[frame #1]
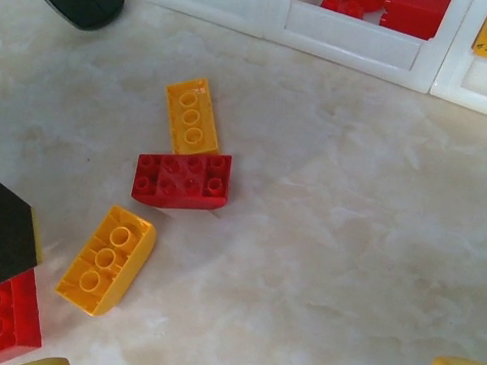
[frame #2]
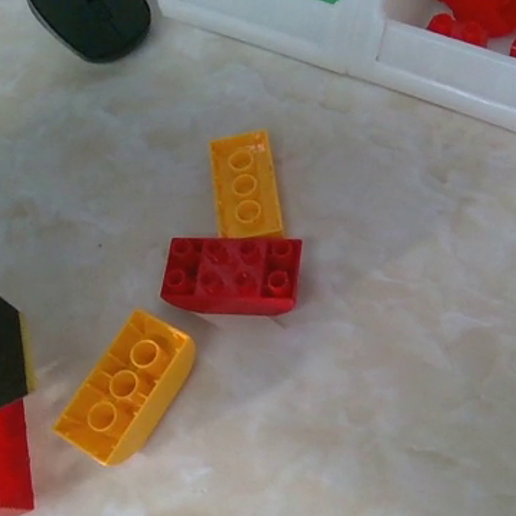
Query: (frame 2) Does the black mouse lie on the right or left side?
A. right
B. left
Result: B. left
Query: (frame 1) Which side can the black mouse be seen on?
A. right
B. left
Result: B. left
